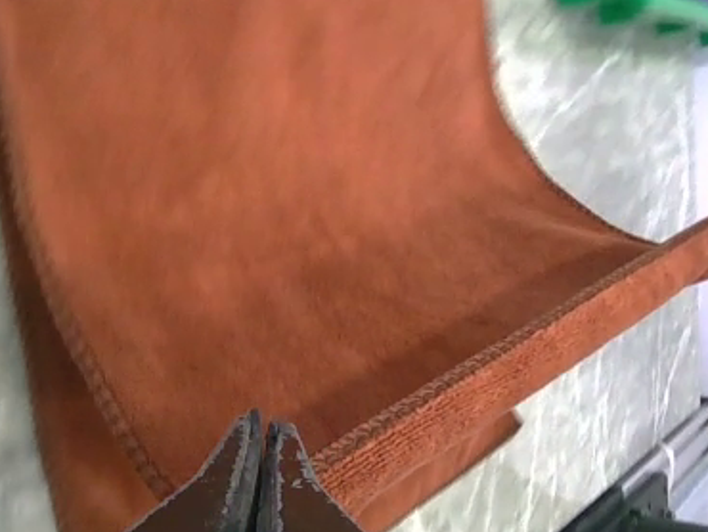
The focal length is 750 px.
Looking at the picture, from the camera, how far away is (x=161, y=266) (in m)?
0.248

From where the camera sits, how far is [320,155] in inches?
12.36

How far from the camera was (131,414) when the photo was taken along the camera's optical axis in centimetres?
22.1

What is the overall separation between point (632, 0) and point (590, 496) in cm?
33.4

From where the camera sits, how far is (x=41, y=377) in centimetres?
21.5

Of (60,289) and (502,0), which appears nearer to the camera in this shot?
(60,289)

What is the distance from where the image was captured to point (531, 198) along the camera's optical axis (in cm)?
41.2

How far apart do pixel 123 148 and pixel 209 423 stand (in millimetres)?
94

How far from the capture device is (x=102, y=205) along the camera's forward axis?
9.17 inches

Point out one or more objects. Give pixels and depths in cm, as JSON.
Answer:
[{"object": "towel", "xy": [245, 171], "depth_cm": 27.9}]

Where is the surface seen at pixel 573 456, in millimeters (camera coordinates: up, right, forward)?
(-134, 153, 524)

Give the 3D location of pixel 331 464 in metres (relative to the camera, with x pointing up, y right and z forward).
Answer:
(-0.046, -0.005, 0.171)

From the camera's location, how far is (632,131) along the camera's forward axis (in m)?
0.622

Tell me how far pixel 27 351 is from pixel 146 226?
57mm

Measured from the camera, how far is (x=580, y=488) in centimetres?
53.3

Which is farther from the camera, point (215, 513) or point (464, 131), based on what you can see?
point (464, 131)

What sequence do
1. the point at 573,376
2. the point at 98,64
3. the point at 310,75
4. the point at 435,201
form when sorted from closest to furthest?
the point at 98,64 < the point at 310,75 < the point at 435,201 < the point at 573,376

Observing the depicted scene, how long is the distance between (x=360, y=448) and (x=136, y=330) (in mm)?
95
